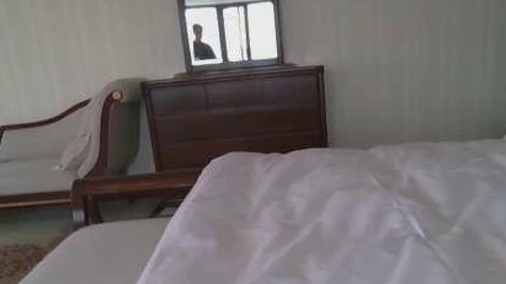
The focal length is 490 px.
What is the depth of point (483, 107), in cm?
363.0
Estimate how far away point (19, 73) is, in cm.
345.1
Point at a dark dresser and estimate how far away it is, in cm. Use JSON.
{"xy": [206, 116], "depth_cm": 311.0}
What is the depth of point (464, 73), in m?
3.554
